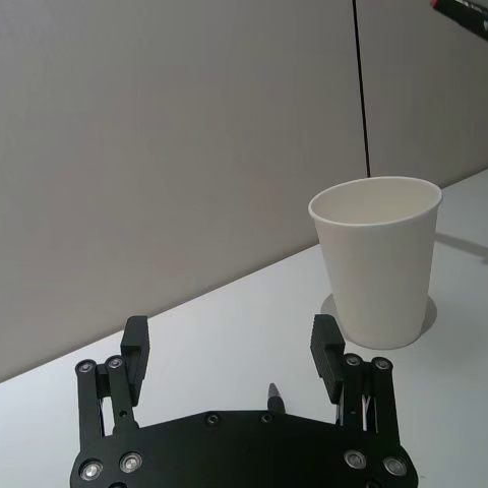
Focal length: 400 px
How wide should I open the fingers to get around the cup at pixel (378, 259)?
0.075 m

How long do you think the cup at pixel (378, 259) is?
0.132 m

I want to know how far the cup at pixel (378, 259) is from the camera.
0.259 m

